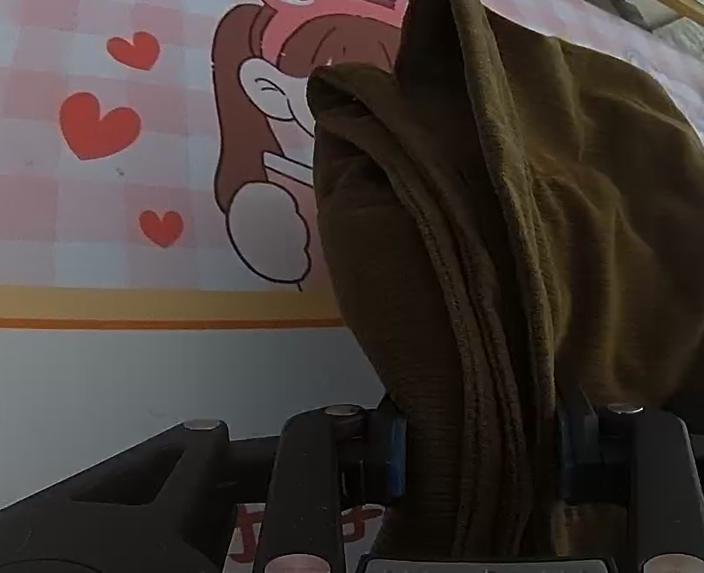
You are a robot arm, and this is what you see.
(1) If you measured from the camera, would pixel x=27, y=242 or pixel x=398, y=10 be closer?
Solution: pixel x=27, y=242
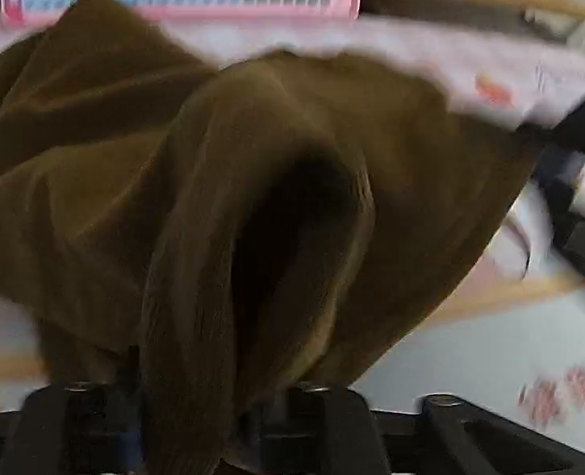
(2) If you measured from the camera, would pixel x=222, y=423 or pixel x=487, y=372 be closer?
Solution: pixel x=222, y=423
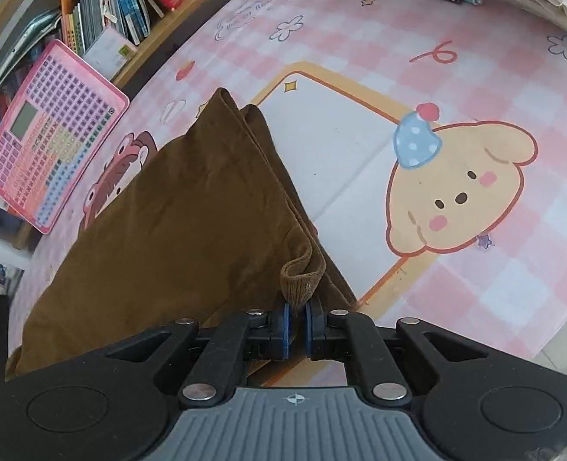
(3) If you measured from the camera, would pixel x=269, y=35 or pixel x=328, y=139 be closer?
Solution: pixel x=328, y=139
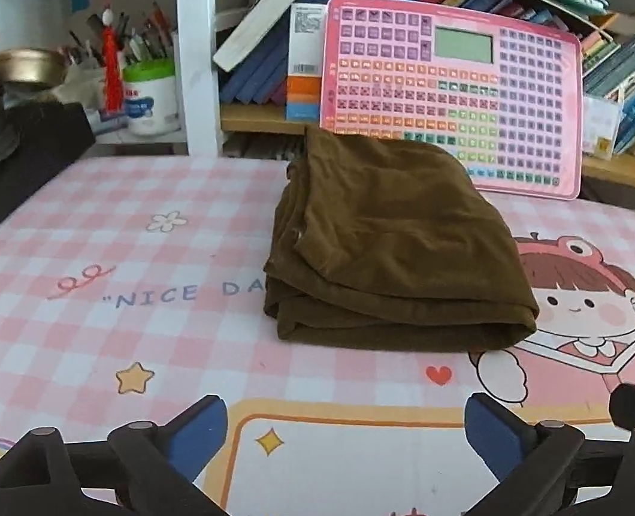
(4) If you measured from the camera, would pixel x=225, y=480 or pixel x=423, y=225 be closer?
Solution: pixel x=225, y=480
